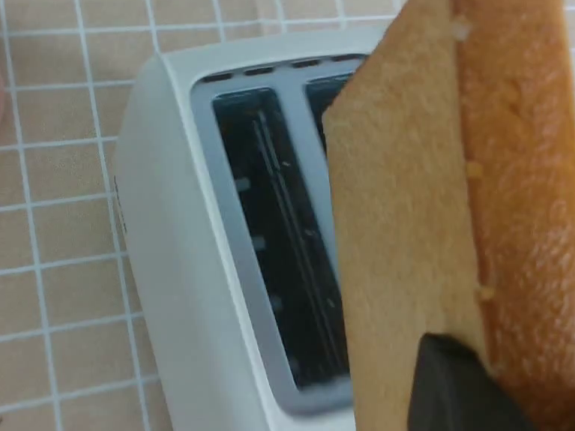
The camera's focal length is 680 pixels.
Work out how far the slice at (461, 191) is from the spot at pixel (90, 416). 33.6cm
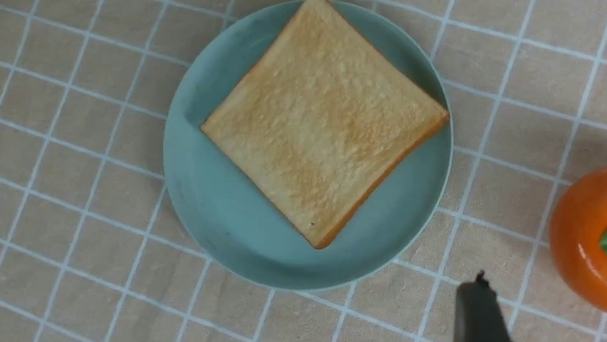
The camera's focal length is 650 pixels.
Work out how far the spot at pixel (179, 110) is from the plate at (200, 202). 6.3cm
